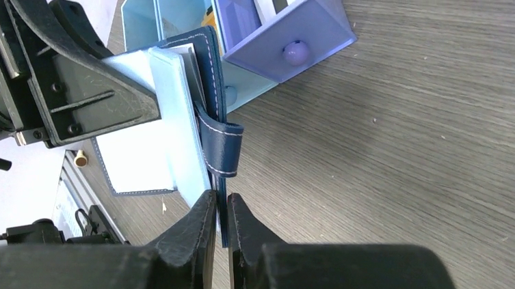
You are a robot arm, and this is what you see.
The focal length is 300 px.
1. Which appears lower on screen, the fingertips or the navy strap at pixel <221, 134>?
In the picture, the fingertips appear lower than the navy strap at pixel <221, 134>.
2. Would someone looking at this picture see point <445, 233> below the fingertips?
Yes.
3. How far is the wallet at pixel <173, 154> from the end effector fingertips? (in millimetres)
46 mm, roughly.
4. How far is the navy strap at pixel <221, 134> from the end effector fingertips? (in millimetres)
42 mm, roughly.
